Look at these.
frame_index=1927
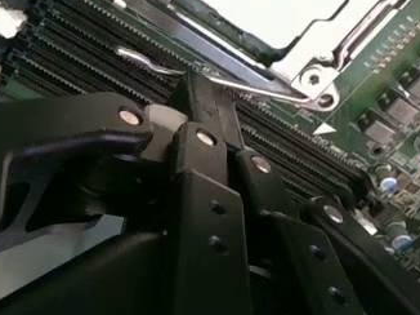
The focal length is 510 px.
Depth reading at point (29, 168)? 89 mm
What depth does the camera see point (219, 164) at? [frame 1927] 117 mm
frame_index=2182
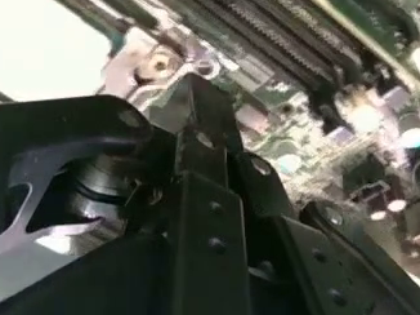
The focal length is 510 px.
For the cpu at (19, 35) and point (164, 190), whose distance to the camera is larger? the cpu at (19, 35)
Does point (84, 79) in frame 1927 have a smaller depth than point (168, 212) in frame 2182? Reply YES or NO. NO
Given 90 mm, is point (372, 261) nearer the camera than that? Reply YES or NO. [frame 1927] NO
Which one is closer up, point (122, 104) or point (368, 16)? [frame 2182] point (122, 104)
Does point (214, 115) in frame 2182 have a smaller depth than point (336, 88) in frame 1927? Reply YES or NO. YES
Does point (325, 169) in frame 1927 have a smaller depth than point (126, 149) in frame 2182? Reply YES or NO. NO
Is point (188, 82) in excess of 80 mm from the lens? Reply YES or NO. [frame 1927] YES
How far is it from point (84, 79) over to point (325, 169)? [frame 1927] 98 mm
